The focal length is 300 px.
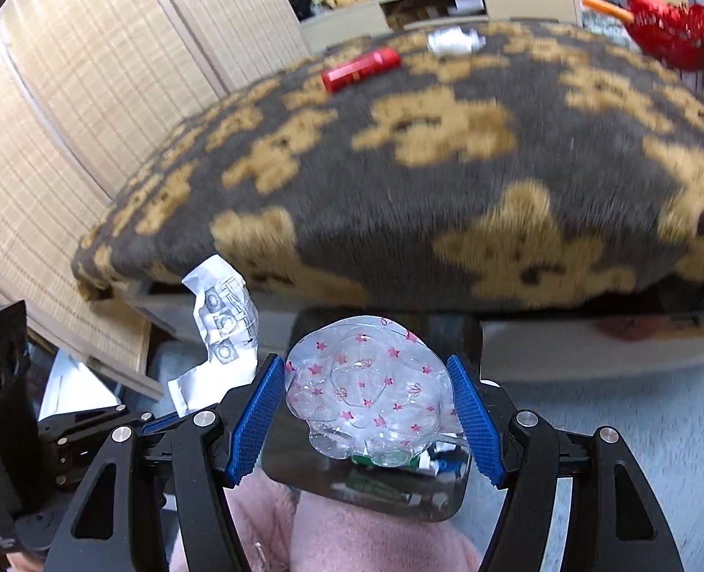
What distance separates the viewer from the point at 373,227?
163 millimetres

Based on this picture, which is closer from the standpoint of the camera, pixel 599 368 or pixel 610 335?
pixel 610 335

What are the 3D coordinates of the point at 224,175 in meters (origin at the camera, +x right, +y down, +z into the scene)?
(-0.126, -0.107, 0.266)

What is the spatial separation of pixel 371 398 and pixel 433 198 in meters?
0.104

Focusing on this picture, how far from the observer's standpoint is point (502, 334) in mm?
347

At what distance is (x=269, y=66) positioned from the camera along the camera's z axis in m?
0.832

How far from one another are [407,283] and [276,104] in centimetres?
31.7

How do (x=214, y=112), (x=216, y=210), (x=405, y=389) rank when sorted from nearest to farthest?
(x=405, y=389), (x=216, y=210), (x=214, y=112)

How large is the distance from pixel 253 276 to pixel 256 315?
64 mm

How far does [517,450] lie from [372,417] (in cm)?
5.5

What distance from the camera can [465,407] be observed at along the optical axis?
9.0 cm

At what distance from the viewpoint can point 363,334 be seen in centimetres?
10.3

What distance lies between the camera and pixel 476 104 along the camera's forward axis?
0.184 metres

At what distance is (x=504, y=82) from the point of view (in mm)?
194

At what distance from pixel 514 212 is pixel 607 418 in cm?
44.7

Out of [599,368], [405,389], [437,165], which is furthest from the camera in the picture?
[599,368]

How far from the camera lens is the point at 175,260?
246 millimetres

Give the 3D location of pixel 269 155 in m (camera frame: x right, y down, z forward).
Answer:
(-0.076, -0.117, 0.250)

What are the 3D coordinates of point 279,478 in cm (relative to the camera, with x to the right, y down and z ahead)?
(-7.2, 18.7, 24.8)

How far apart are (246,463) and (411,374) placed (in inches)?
2.36

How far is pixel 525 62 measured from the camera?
212 mm

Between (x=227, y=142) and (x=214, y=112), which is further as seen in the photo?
(x=214, y=112)

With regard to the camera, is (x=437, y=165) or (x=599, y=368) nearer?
(x=437, y=165)
